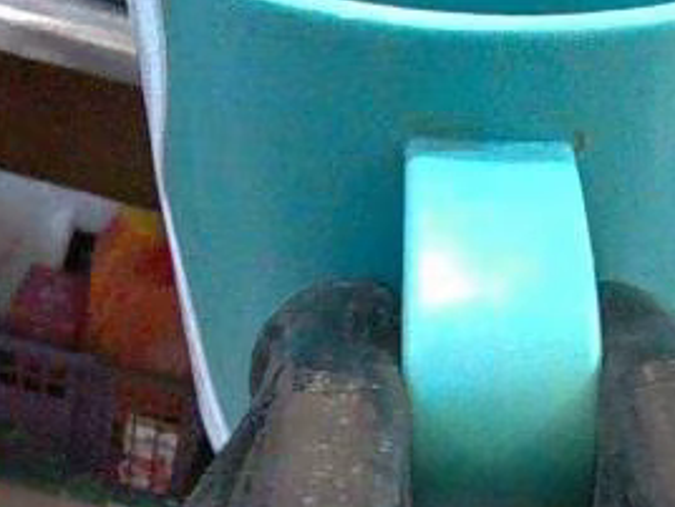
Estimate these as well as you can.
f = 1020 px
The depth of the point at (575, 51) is 3.1 inches.
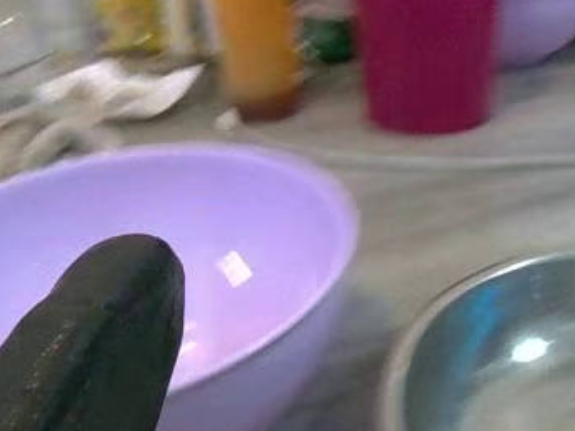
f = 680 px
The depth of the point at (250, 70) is 17.3 inches.
